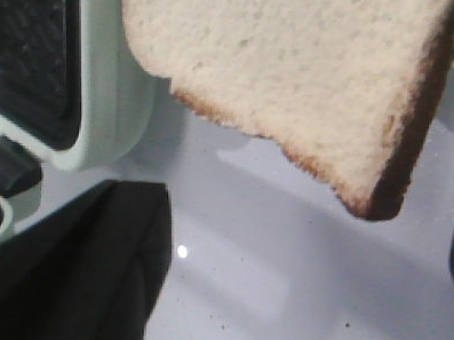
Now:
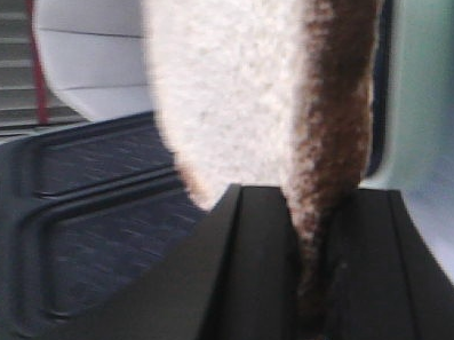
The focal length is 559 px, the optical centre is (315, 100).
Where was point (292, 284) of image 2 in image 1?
on the gripper
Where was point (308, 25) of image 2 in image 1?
moved
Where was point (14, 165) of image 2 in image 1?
out of view
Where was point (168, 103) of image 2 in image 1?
moved
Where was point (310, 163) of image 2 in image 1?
moved
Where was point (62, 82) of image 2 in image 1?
out of view
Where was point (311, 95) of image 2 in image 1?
moved
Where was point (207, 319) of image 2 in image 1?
on the gripper
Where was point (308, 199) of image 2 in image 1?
moved
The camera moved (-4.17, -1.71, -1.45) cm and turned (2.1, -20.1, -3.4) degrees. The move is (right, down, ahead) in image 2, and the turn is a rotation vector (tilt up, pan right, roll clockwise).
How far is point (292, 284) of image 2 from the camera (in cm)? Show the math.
Same point in image 1: it moves with the camera, so can't triangulate
Depth ≈ 8.8 cm
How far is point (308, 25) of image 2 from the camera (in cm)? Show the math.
Same point in image 1: it moved, so can't triangulate
Depth ≈ 9.8 cm
